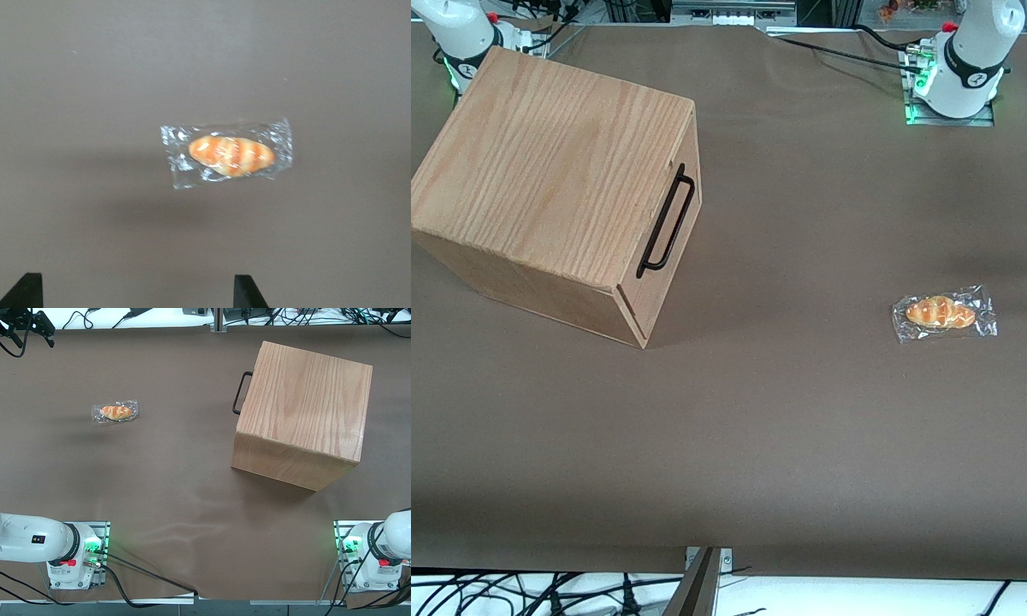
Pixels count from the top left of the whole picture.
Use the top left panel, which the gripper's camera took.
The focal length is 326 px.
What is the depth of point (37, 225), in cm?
55.8
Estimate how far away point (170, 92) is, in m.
0.511
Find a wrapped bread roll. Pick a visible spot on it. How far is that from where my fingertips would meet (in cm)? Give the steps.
Where the fingertips would meet: at (135, 263), depth ≈ 16.3 cm
Wrapped bread roll: at (229, 155), depth ≈ 49.7 cm
Ahead = object depth − fingertip depth = 49.7 − 16.3 = 33.4 cm
Right of the fingertips ≈ 11.8 cm
Down from the fingertips ≈ -5.8 cm
Total distance = √(ahead² + right² + down²) = √(33.4² + 11.8² + (-5.8)²) = 35.9 cm
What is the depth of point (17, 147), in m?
0.531
